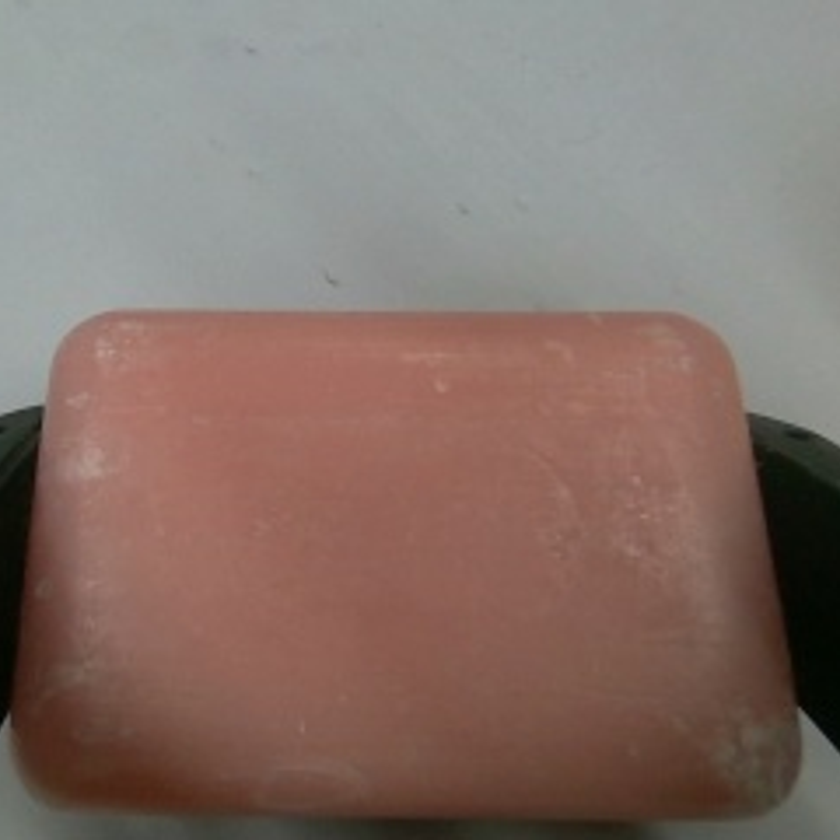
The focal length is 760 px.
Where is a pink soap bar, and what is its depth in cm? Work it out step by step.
Location: (404, 586)
Edge pixels: (30, 562), (772, 568)
Span in the image = sqrt((772 - 30)^2 + (568 - 562)^2) = 742 px
Actual span ≈ 7.4 cm
Distance = focal length * actual span / span in the image = 760 * 7.4 / 742 = 7.6 cm
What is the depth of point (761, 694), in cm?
7.0
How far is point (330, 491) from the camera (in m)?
0.075
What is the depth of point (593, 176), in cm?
13.5
